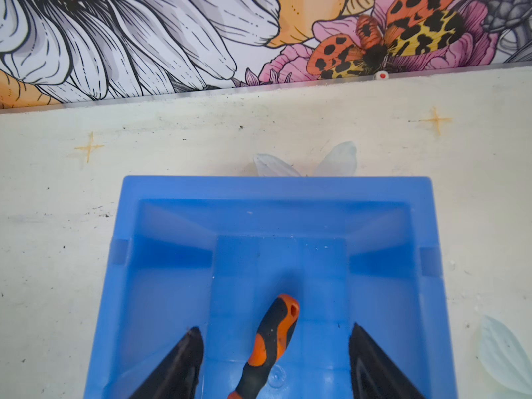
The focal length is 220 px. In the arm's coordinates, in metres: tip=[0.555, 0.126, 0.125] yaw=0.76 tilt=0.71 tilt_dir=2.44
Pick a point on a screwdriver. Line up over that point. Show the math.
Screwdriver: at (276, 329)
Where the gripper would land: (284, 300)
Error right in the picture ≈ -0.005 m
Error up in the picture ≈ -0.017 m
Picture right, in the arm's axes = (cos(yaw), sin(yaw)) = (cos(0.76), sin(0.76)) = (0.725, 0.689)
Picture up, in the arm's axes = (-sin(yaw), cos(yaw)) = (-0.689, 0.725)
Move = error right * picture right + error up * picture up = -0.005 * (0.725, 0.689) + (-0.017) * (-0.689, 0.725) = (0.008, -0.016) m
Target = tip + move = (0.555, 0.126) + (0.008, -0.016) = (0.563, 0.110) m
Distance to move = sqrt(0.008^2 + (-0.016)^2) = 0.018 m
Lined up before moving (within 0.02 m)? 0.018 < 0.02, so yes
